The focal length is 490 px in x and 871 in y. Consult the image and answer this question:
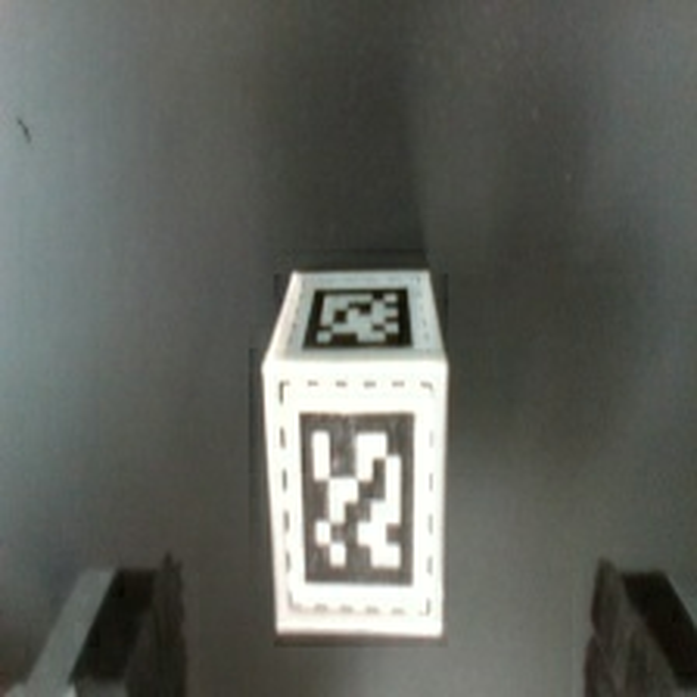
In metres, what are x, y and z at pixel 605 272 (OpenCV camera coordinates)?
(0.055, -0.009, 0.108)

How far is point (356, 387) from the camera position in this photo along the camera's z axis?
0.083 m

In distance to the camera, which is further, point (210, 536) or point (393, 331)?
point (210, 536)

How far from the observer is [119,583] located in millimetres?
75

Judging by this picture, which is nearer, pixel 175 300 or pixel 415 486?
pixel 415 486

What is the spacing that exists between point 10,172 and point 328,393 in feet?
0.265

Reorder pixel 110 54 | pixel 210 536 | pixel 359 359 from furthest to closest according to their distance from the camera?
pixel 210 536 > pixel 110 54 > pixel 359 359

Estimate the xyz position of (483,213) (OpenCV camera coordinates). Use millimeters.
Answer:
(28, -16, 106)

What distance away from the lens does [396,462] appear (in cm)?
8.6

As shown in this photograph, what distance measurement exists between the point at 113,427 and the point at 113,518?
0.015 metres

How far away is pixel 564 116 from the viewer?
10.2 cm

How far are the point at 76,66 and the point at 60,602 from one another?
0.260 ft

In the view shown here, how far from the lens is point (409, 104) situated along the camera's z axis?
103 mm

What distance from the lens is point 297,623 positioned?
0.093 m

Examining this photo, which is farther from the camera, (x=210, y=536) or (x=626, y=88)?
(x=210, y=536)

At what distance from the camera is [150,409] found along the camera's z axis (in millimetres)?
119

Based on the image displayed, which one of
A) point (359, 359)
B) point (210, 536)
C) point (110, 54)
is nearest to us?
point (359, 359)

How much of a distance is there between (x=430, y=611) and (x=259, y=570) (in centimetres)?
5.3

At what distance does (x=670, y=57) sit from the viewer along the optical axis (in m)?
0.098

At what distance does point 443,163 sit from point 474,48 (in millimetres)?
14

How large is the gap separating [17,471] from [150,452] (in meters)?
0.035

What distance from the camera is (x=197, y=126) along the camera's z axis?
10.6 centimetres

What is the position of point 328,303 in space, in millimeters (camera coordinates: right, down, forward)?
(-5, -5, 100)
